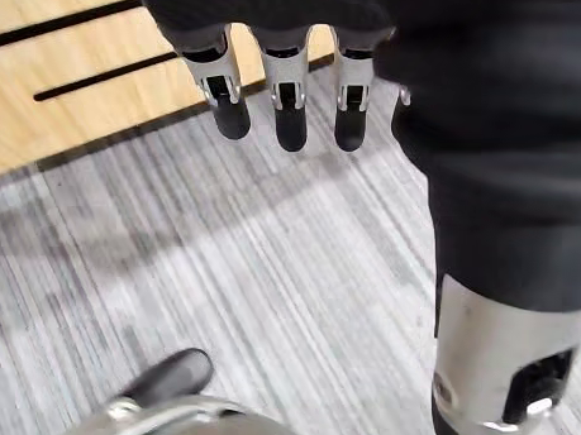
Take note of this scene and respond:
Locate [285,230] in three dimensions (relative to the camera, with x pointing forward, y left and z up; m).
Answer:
(0.647, 0.007, -0.023)

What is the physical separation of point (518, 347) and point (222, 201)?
62.8cm

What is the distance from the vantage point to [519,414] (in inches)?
2.67

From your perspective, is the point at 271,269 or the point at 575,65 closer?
the point at 575,65

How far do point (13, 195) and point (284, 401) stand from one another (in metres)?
0.540

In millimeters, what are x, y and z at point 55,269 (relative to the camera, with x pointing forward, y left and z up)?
(623, 356, -82)

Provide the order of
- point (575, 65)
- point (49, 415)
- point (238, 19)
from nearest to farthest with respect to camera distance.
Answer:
point (575, 65) < point (238, 19) < point (49, 415)

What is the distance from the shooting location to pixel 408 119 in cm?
6.1

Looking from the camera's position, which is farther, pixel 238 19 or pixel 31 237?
pixel 31 237

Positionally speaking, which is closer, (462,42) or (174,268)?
(462,42)

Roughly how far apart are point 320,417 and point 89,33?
1.763 ft

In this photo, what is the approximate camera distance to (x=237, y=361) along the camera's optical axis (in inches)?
22.46

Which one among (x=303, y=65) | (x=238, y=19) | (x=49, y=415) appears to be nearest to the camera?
(x=238, y=19)

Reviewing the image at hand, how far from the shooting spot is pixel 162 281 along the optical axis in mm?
616

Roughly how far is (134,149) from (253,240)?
0.264 m

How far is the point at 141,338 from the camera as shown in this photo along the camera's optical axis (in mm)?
584

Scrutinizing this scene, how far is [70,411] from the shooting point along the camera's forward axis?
1.803 ft

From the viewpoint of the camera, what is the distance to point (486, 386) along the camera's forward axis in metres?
0.066

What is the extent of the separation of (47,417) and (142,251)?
257 millimetres

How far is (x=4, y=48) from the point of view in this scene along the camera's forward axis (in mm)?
358

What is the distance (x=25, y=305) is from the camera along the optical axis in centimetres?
60.6

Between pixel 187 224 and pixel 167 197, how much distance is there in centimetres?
5.9

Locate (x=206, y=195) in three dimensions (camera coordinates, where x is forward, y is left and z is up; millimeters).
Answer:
(670, 139, 37)
